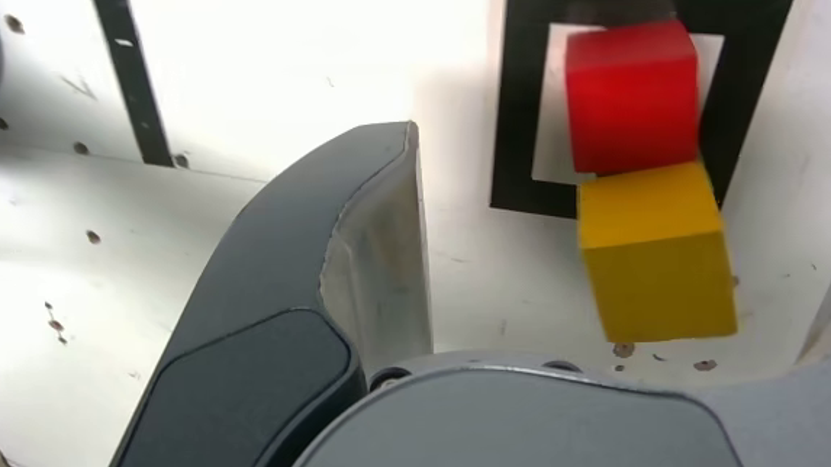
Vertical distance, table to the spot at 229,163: 0.000 metres
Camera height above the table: 0.220 metres
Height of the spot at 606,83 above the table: 0.042 metres
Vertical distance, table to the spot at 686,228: 0.075 metres
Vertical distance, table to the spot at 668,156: 0.042 metres
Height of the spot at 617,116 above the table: 0.043 metres
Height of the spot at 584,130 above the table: 0.043 metres
